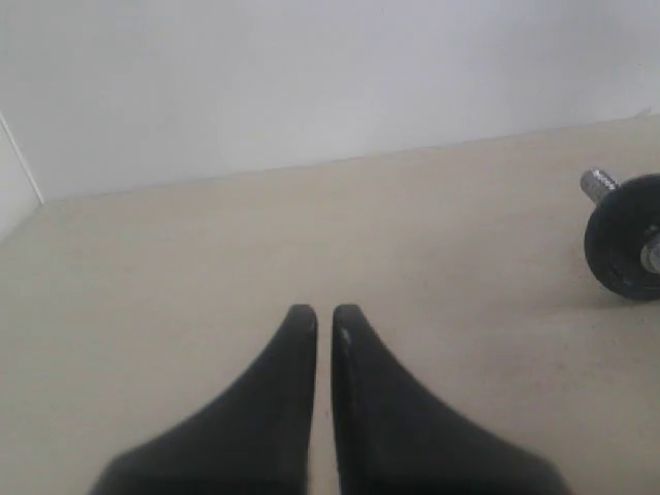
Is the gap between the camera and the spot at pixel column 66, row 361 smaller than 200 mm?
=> no
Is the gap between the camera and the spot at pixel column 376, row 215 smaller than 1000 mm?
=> yes
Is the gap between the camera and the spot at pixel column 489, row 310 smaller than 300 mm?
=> no
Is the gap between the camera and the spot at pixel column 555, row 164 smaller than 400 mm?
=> no
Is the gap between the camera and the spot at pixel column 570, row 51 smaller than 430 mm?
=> no
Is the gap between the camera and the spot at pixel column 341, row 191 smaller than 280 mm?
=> no
